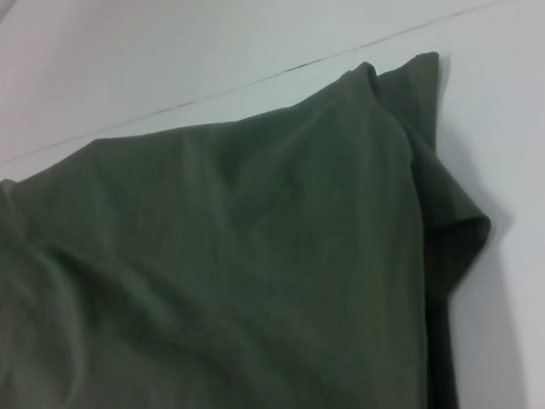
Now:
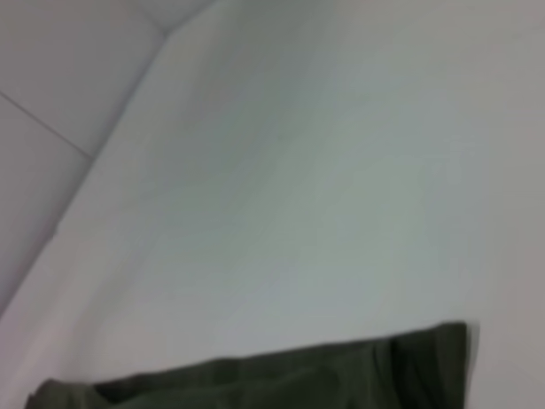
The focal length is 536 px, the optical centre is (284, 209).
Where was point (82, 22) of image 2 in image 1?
out of view
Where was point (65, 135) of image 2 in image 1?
out of view
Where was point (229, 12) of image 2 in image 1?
out of view
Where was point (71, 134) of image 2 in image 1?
out of view
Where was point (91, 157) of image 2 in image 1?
out of view
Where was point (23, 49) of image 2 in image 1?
out of view
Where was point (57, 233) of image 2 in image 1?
out of view
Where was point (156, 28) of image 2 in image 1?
out of view
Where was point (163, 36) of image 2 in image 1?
out of view
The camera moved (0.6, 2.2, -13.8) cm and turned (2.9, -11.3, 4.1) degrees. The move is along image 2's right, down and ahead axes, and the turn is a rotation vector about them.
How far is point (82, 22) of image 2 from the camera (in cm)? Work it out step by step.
Same point in image 1: out of view, so can't triangulate
Estimated depth ≈ 114.6 cm
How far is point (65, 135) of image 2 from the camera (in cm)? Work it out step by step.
Same point in image 1: out of view, so can't triangulate
Estimated depth ≈ 108.0 cm
